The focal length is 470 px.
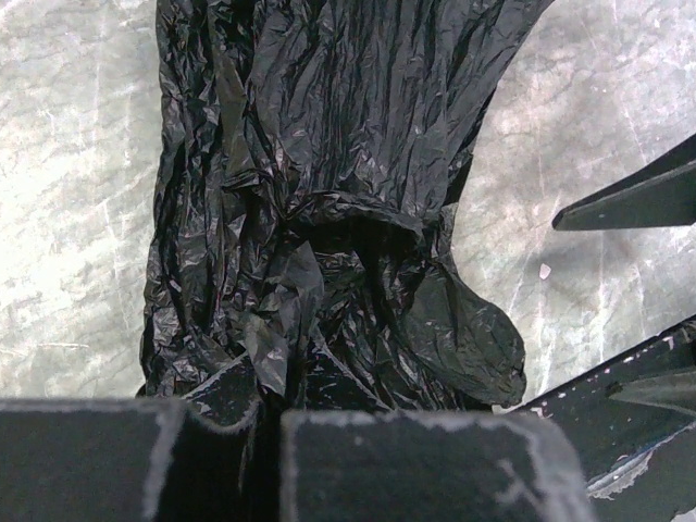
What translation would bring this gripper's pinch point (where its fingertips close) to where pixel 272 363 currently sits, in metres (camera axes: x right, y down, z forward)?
(0.001, 0.003, -0.051)

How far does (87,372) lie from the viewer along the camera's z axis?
0.701ft

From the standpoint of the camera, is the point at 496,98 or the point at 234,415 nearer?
the point at 234,415

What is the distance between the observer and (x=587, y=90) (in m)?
0.338

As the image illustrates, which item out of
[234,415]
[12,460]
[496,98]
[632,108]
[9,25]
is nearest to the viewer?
[12,460]

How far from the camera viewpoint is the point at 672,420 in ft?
1.110

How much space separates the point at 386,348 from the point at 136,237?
13.3cm

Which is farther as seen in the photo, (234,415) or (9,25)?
(9,25)

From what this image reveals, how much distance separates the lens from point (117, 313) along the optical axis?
22.0cm

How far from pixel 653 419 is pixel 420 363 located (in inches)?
8.70

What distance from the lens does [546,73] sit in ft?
1.069

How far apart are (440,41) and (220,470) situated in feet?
0.707

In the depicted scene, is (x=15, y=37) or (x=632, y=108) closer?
(x=15, y=37)

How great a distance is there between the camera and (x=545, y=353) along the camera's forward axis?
30.7cm

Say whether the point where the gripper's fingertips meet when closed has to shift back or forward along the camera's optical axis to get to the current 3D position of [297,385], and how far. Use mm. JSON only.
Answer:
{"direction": "back", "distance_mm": 62}

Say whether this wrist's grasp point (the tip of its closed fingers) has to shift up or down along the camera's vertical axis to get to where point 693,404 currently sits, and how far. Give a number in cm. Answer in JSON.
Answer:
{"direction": "down", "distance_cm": 4.1}

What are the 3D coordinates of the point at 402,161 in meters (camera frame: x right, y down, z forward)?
(0.022, -0.041, 0.197)

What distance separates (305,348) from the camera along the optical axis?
0.107 metres

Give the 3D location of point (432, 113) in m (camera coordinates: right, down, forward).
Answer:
(0.036, -0.064, 0.206)

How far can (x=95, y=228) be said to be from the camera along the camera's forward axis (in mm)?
219

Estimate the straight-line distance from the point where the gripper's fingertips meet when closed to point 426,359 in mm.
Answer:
80

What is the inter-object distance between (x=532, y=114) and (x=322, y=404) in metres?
0.298

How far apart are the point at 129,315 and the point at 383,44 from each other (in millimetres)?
174

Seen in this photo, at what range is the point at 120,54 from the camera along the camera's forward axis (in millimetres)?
230

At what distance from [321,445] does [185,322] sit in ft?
0.644

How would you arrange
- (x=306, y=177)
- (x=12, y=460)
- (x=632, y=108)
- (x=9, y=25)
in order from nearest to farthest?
(x=12, y=460), (x=306, y=177), (x=9, y=25), (x=632, y=108)

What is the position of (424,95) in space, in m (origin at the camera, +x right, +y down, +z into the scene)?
(0.033, -0.072, 0.208)
